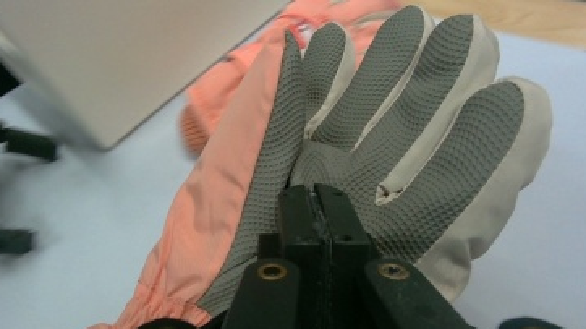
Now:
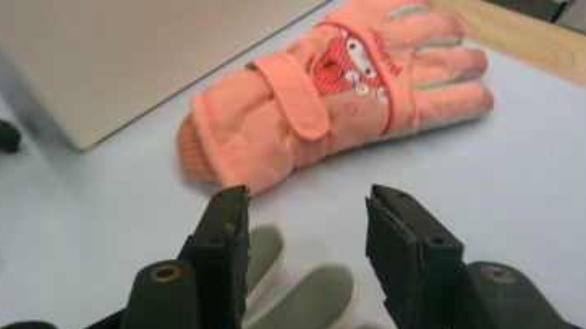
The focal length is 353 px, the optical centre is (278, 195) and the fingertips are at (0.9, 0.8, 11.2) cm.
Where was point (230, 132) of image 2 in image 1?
[218, 108]
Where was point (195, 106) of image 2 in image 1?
[190, 96]
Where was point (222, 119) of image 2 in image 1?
[211, 98]
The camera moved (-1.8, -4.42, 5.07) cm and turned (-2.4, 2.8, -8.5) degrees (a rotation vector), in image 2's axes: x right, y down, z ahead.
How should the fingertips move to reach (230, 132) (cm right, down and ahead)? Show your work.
In image 1: (218, 108)
Lens distortion: small
Without the rotation = (218, 108) rotated by (2.4, -2.8, 8.5) degrees = (214, 82)
Parallax in y = 82 - 132 = -50 px
Pixels from centre = 82 - 195 = -113 px
Depth = (focal length × move down - pixels from centre × move ahead) / parallax = (353 × (-4.42) - (-113) × 5.07) / (-50) = (-1560.26 - (-572.91)) / (-50) = -987.35 / (-50) = 19.7 cm
Right of the camera = (x - centre x) × depth / focal length = (230 - 278) × 19.7 / 353 = -2.7 cm
Down from the camera = (y - centre y) × depth / focal length = (132 - 195) × 19.7 / 353 = -3.5 cm
From the fingertips = (right, down, depth) - fingertips = (-2.7, -3.5, 19.7) - (0.9, 0.8, 11.2) = (-3.6, -4.3, 8.5) cm
Between the fingers? no
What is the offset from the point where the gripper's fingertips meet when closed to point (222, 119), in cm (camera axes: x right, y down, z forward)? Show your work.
In image 1: (211, 98)
Lens distortion: small
Without the rotation = (211, 98) rotated by (2.4, -2.8, 8.5) degrees = (209, 71)
Parallax in y = 71 - 119 = -48 px
Pixels from centre = 71 - 195 = -124 px
Depth = (focal length × move down - pixels from centre × move ahead) / parallax = (353 × (-4.42) - (-124) × 5.07) / (-48) = (-1560.26 - (-628.68)) / (-48) = -931.58 / (-48) = 19.4 cm
Right of the camera = (x - centre x) × depth / focal length = (222 - 278) × 19.4 / 353 = -3.1 cm
Down from the camera = (y - centre y) × depth / focal length = (119 - 195) × 19.4 / 353 = -4.2 cm
From the fingertips = (right, down, depth) - fingertips = (-3.1, -4.2, 19.4) - (0.9, 0.8, 11.2) = (-4.0, -5.0, 8.2) cm
Between the fingers? no
